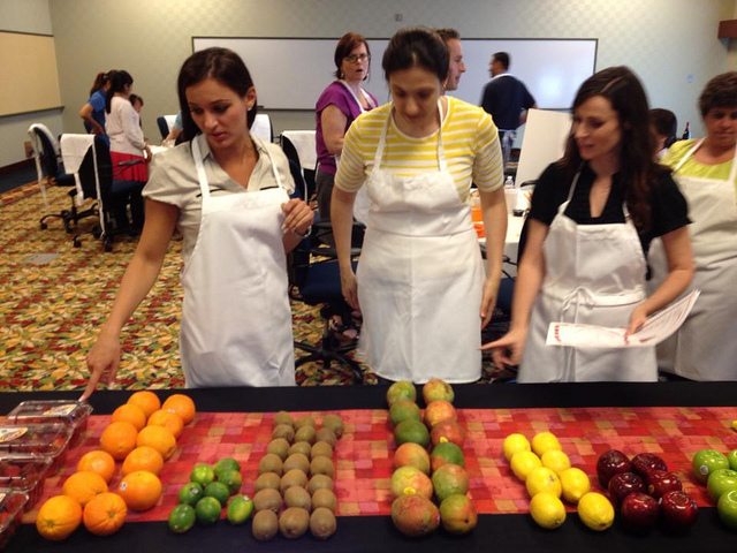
I'm wondering whether the woman pointing at fruit at (x=218, y=239) is less wide than 0.9 feet. Answer: no
Which is farther away in this picture, the woman in white apron at (x=422, y=219) or the white paper at (x=616, y=335)? Answer in a sentence. Answer: The more distant is the woman in white apron.
Is the breadth of the orange at (x=84, y=486) smaller than 0.1 feet? Answer: no
So how long's the white paper at (x=616, y=335)? Roughly is fine. Tell me briefly. Answer: Roughly 1 foot at its longest.
Report the depth value at the woman pointing at fruit at (x=218, y=239). Roughly is fine. Answer in a sentence. Answer: It's about 7 feet away.
Estimate the distance from the camera to the clear plastic container at (x=54, y=415). Roughly is fine. Tell me briefly. Answer: About 6 feet from the camera.
What's the camera depth reading for the orange at (x=84, y=486)? Roughly is fine. Tell me briefly. Answer: 5 feet from the camera.
